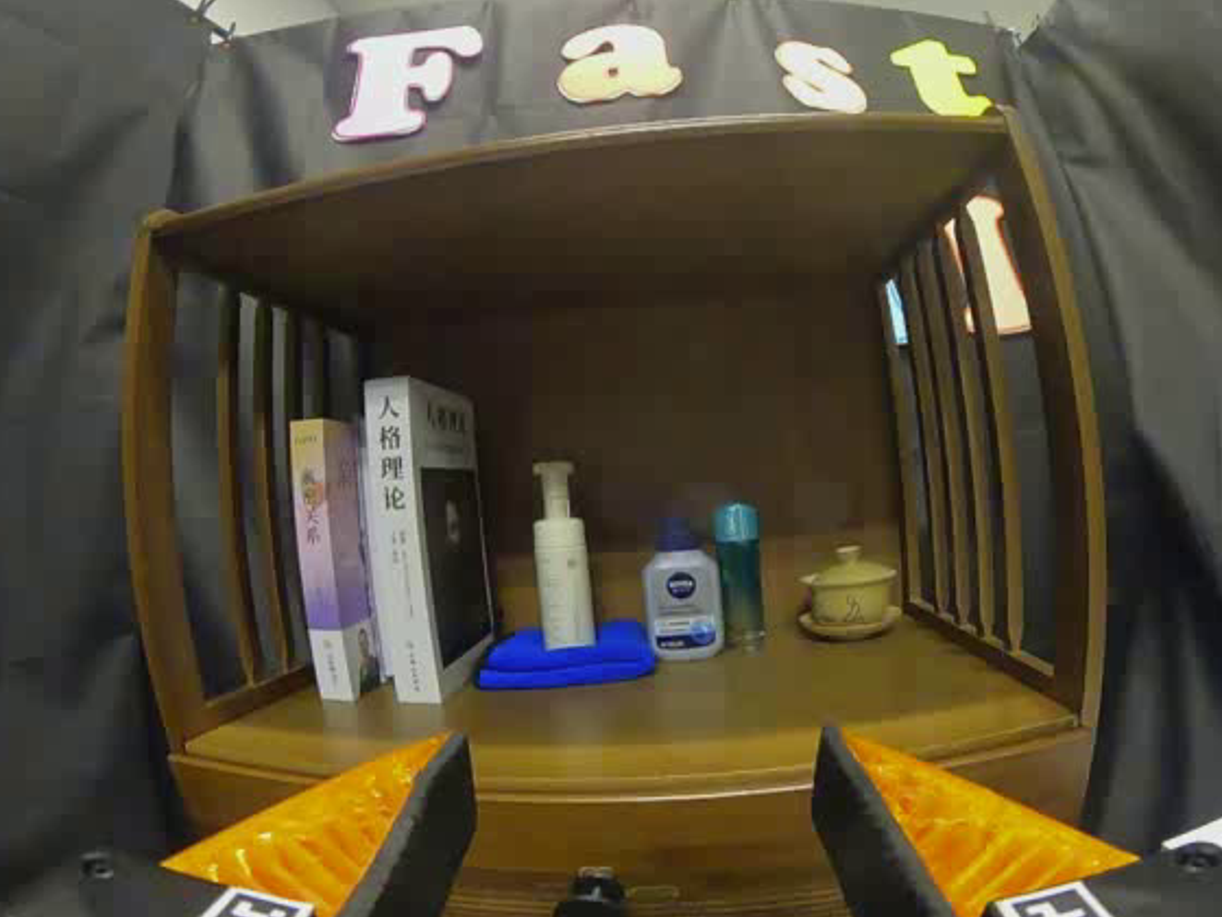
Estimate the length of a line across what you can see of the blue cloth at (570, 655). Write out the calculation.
Real size ~ 13.0 cm
Edge pixels: (483, 664), (650, 647)
Size in the image = sqrt((650 - 483)**2 + (664 - 647)**2) = 168 px
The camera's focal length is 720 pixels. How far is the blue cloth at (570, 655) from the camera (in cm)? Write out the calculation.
Distance = focal length * real size / size in the image = 720 * 13.0 / 168 = 55.7 cm
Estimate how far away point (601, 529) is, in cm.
70.3
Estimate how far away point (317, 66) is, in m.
1.239
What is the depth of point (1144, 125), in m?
1.062
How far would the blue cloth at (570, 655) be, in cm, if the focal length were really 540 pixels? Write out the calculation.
Distance = focal length * real size / size in the image = 540 * 13.0 / 168 = 41.8 cm
